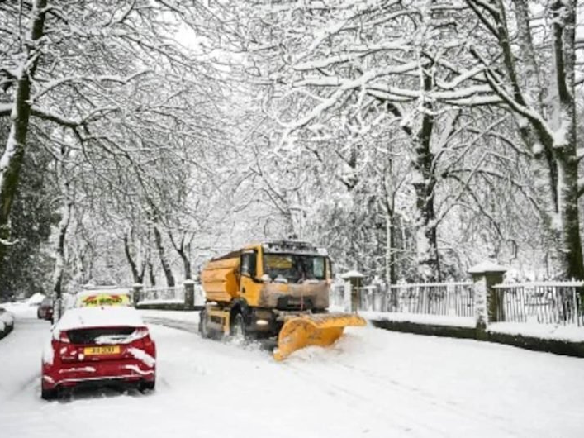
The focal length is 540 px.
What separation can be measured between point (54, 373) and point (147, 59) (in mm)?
8786

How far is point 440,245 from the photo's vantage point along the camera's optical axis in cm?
2371

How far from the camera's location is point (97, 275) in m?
62.8

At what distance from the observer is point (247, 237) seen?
3282 centimetres

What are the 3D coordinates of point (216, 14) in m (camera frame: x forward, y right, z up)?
(13.09, -1.83, 4.93)

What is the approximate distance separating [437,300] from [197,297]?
1881 cm

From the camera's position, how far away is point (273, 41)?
13.0 metres

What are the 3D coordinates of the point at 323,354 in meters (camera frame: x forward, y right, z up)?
(11.51, 0.67, -2.89)

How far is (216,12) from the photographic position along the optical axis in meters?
13.3

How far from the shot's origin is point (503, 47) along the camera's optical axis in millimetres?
12045

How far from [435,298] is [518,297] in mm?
2962

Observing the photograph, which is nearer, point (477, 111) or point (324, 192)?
point (477, 111)

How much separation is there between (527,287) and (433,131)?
1039 centimetres

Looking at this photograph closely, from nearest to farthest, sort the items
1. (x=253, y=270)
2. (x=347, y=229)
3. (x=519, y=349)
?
(x=519, y=349) < (x=253, y=270) < (x=347, y=229)

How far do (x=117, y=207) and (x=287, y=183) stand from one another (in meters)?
11.9

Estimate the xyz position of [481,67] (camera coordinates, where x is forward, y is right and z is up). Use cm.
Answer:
(1137, 399, 318)

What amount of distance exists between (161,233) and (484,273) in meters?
22.3

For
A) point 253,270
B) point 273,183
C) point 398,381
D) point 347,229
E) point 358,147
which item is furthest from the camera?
point 273,183

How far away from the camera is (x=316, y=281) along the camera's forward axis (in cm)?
1367

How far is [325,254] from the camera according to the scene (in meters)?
14.2

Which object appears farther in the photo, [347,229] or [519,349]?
[347,229]

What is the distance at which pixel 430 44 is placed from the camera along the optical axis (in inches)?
448

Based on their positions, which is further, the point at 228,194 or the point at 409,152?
the point at 228,194
